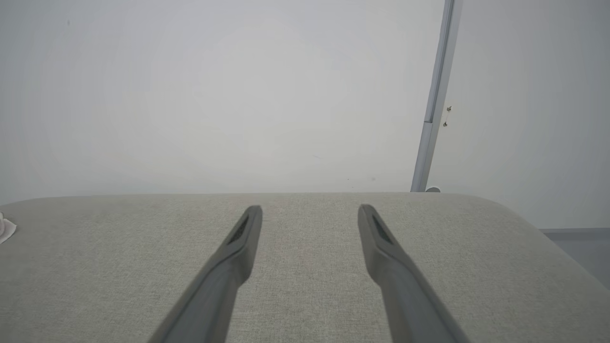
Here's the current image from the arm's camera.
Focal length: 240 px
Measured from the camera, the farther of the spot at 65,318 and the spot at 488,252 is the spot at 488,252.
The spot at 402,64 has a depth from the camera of 19.8 inches.
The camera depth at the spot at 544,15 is 18.9 inches.
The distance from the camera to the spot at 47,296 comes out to 9.7 inches.
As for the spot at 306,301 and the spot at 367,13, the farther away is the spot at 367,13.
